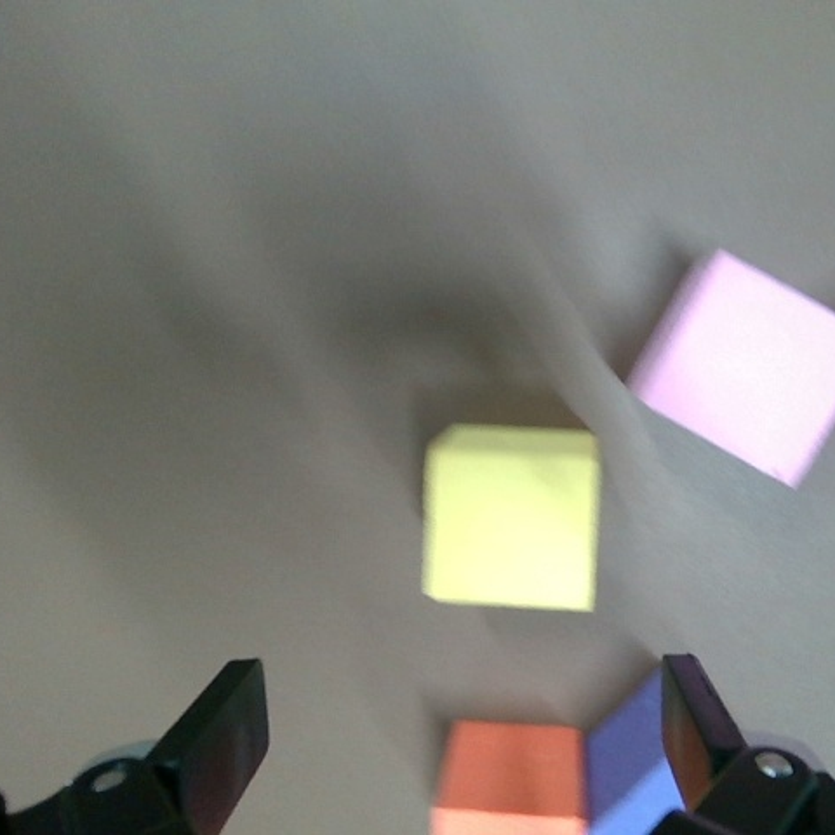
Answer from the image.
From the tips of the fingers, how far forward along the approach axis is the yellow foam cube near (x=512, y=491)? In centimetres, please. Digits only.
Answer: 8.0
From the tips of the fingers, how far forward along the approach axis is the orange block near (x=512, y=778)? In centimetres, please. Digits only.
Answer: 10.4
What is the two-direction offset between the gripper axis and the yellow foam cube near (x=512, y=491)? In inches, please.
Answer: 0.5 to the right, then 1.0 up
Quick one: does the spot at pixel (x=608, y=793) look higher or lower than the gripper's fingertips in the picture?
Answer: lower
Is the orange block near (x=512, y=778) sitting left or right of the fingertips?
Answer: right
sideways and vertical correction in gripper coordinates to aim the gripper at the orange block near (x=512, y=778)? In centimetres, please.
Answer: 1.3 to the right, then 10.2 down
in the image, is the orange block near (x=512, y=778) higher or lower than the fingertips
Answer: lower
